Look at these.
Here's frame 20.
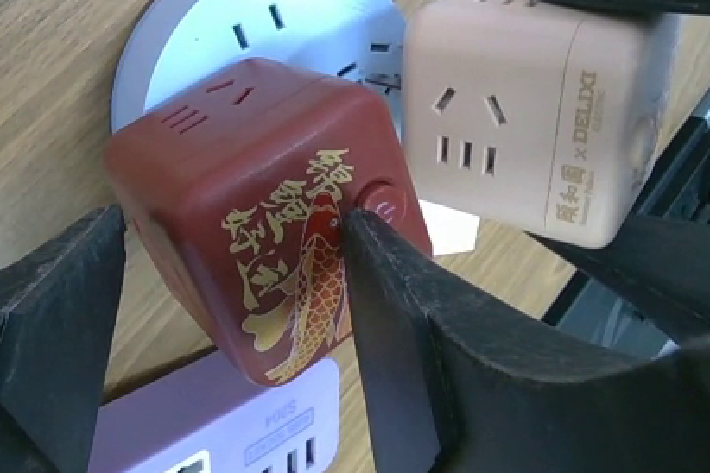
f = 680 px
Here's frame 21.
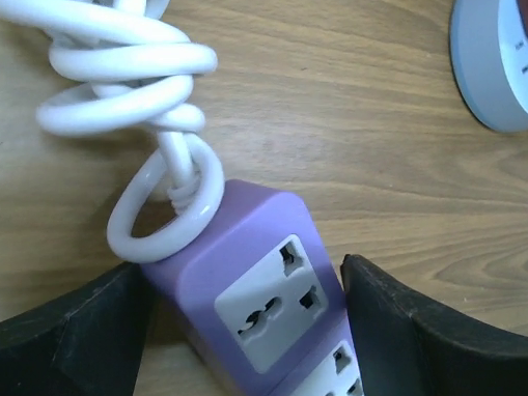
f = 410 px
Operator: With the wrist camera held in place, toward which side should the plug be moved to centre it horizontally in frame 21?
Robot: left
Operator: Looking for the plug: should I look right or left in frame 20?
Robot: right
